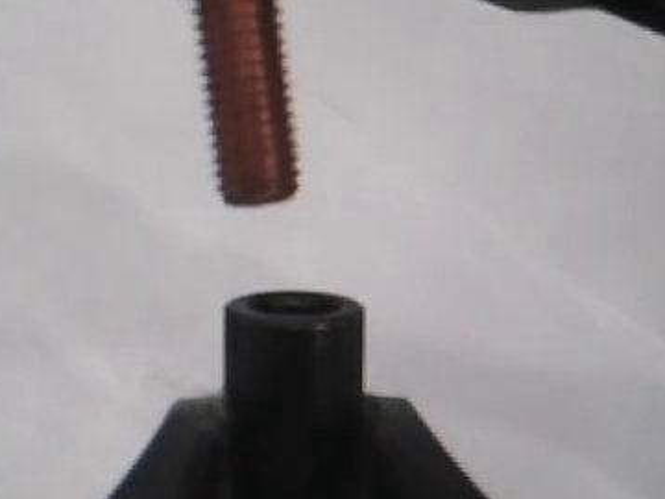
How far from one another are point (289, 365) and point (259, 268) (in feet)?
1.388

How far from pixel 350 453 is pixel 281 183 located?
0.109ft

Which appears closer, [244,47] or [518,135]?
[244,47]

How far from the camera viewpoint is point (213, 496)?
0.335ft

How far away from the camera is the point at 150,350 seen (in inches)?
17.66

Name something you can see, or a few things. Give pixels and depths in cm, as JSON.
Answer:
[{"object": "black sleeve", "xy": [292, 425], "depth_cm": 10.6}, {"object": "copper bolt", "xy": [241, 47], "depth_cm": 9.9}]

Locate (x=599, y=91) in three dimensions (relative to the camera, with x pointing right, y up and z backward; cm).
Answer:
(18.2, 10.8, -63.2)

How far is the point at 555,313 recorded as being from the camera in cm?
66.2

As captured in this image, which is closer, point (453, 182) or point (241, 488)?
point (241, 488)

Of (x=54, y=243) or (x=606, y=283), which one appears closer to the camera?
(x=54, y=243)

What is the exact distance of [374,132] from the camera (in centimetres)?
69.4

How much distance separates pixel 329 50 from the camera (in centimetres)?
67.4

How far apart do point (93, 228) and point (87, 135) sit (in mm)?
78

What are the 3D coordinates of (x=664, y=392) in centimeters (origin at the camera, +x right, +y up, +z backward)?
(22.9, -9.9, -65.6)

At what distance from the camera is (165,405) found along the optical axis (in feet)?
1.416

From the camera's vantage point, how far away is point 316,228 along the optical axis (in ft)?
1.918

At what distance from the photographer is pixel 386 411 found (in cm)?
11.3

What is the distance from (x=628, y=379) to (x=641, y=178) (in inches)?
5.53
